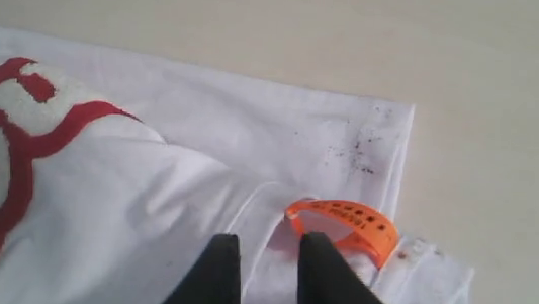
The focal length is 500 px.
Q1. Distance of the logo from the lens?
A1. Approx. 29.4 centimetres

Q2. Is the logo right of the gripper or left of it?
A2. Left

